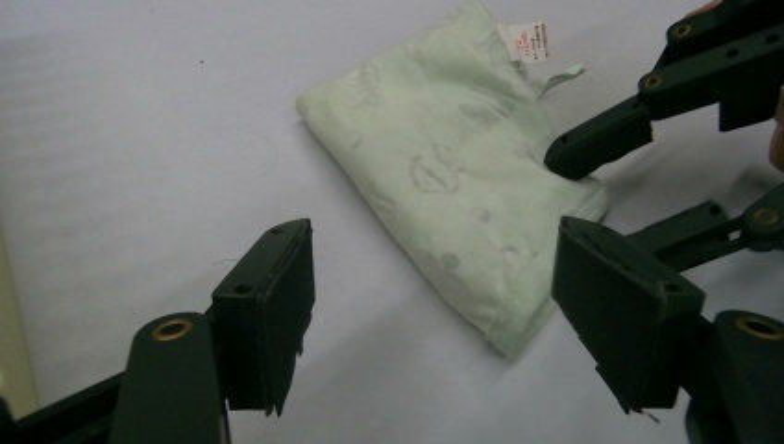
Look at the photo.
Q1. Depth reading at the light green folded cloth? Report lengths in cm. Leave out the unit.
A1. 17.3

